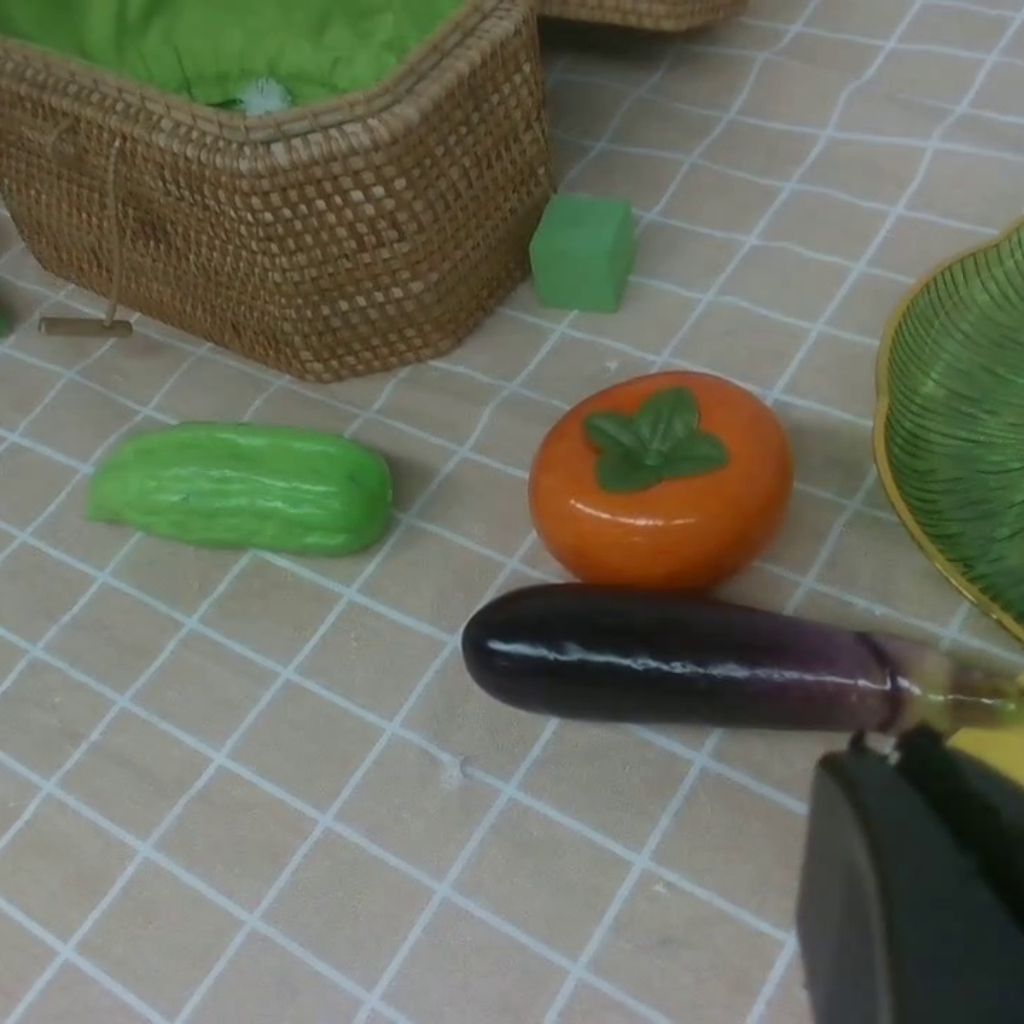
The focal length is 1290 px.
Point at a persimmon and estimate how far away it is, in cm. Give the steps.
Location: (662, 464)
Edges: (532, 467), (790, 491)
Span in the image = sqrt((790 - 532)**2 + (491 - 467)**2) = 259 px
Actual span ~ 8.4 cm
Depth = focal length * actual span / span in the image = 1290 * 8.4 / 259 = 41.8 cm
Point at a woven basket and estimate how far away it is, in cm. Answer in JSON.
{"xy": [307, 232], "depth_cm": 48.3}
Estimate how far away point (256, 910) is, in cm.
40.9
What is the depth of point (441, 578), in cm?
47.7
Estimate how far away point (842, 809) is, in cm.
9.8
